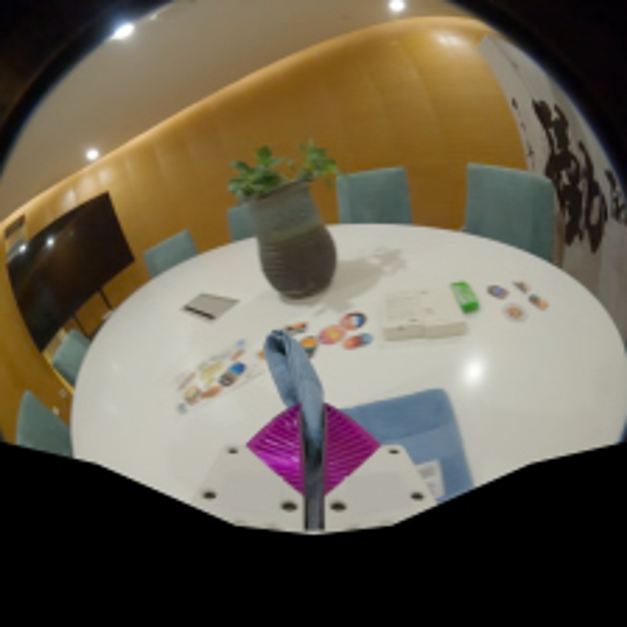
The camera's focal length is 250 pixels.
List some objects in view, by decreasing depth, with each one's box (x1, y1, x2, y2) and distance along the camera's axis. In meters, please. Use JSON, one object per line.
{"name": "teal chair", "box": [143, 230, 199, 277], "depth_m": 1.793}
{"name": "teal chair", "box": [227, 207, 255, 241], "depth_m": 1.765}
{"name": "teal chair", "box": [336, 168, 414, 224], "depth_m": 1.289}
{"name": "gray notebook", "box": [182, 294, 238, 319], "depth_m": 0.804}
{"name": "dark ceramic vase", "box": [244, 182, 336, 300], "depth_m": 0.552}
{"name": "round sticker", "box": [339, 314, 367, 330], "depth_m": 0.506}
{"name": "sticker sheet", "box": [176, 339, 266, 414], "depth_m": 0.500}
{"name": "round sticker", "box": [319, 325, 344, 344], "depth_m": 0.489}
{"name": "green plant", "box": [230, 140, 341, 202], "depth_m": 0.473}
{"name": "green pack", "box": [451, 283, 479, 314], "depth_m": 0.418}
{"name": "white box", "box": [383, 288, 467, 341], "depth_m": 0.409}
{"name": "round sticker", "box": [504, 302, 526, 322], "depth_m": 0.364}
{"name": "blue fabric pouch", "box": [341, 389, 473, 501], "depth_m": 0.254}

